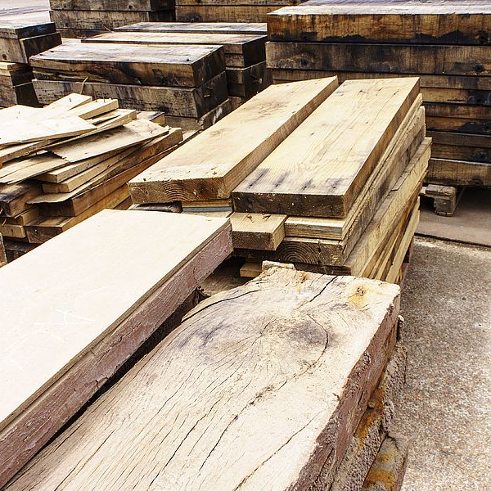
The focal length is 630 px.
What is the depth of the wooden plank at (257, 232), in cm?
236.9
